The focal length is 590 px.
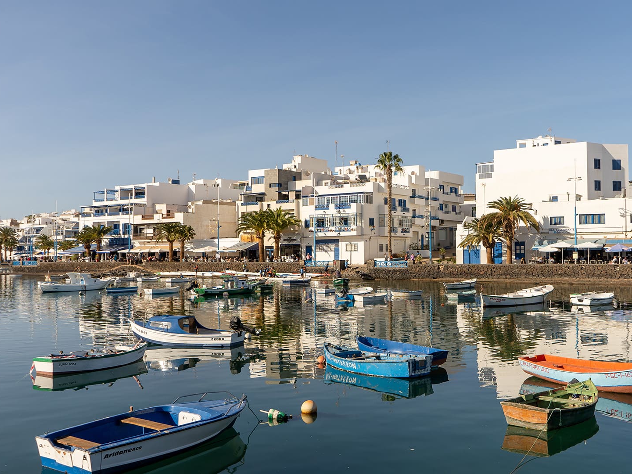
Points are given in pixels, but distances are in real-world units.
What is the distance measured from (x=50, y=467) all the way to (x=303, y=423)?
22.9ft

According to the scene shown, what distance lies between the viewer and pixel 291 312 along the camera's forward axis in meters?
46.6

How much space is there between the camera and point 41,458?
14.6m

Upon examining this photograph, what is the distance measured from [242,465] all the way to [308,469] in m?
1.74

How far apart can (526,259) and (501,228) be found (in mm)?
6592

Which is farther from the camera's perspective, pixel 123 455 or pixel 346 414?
pixel 346 414

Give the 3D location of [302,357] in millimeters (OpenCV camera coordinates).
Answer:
(-611, 5683, 28028)

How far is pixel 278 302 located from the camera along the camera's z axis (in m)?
54.8

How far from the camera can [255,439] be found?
54.8 ft

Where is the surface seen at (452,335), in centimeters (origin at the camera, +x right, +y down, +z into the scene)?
(793, 571, 3404)

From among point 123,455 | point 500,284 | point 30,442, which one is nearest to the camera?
point 123,455

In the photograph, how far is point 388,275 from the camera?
78365mm

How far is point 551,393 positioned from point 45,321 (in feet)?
123

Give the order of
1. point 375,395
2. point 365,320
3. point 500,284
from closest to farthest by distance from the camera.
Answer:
point 375,395, point 365,320, point 500,284

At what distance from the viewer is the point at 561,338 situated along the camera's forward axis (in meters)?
32.1

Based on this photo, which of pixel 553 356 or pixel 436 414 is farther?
pixel 553 356

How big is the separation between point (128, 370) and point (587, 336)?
24083mm

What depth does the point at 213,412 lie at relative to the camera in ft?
54.1

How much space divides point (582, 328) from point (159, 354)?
80.6 feet

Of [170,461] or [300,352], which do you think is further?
[300,352]

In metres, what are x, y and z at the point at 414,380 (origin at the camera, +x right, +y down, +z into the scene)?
(3.87, 5.63, 23.15)

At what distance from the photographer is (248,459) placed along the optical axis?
50.4 feet

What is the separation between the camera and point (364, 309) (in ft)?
161
